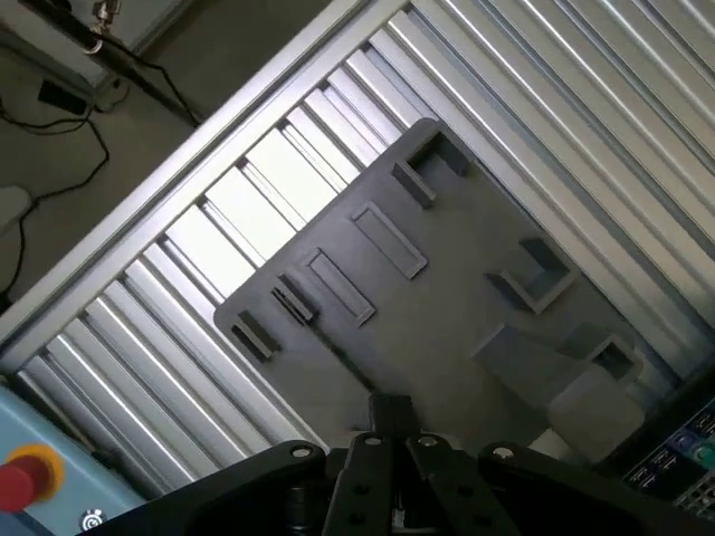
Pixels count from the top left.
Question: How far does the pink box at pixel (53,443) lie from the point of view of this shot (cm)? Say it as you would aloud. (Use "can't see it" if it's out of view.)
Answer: can't see it

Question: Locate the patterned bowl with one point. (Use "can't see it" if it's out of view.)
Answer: can't see it

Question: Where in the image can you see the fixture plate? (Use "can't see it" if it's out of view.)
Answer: (447,313)

